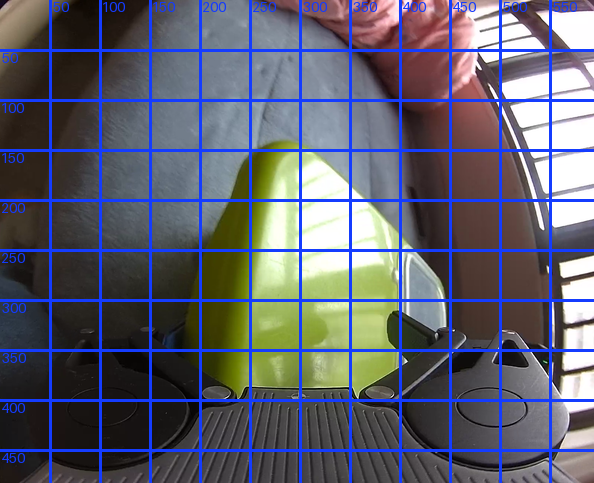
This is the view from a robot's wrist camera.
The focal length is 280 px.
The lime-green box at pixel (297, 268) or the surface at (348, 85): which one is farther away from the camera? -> surface at (348, 85)
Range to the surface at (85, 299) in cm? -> 17.1
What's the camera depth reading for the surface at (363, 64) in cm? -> 69.3
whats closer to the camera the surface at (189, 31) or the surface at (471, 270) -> surface at (189, 31)
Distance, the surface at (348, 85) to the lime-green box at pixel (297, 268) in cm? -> 62.5
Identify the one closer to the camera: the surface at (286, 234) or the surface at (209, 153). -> surface at (286, 234)
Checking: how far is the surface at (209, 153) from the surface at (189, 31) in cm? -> 19.4
